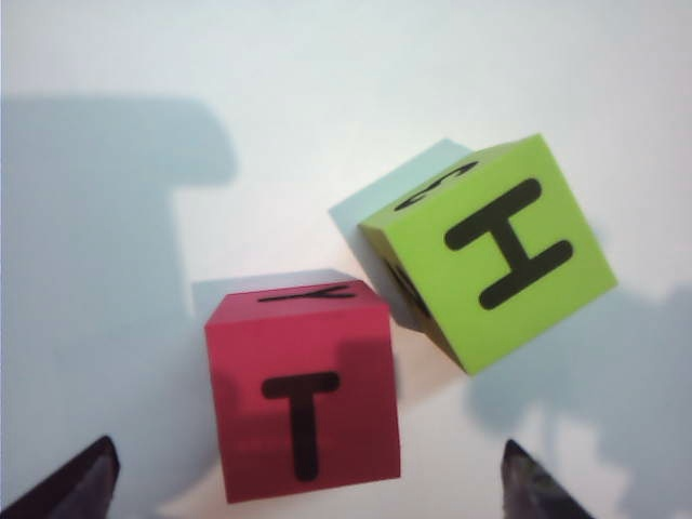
* **the green block near column 491, row 251 left or right of hand:** right
* **side shift to align with the pinkish-red block near column 301, row 364 (cm; count right as positive):** -0.6
* **remaining TCP advance to the green block near column 491, row 251 (cm):** 5.7
* **gripper advance to level with the pinkish-red block near column 301, row 364 (cm):** 3.8
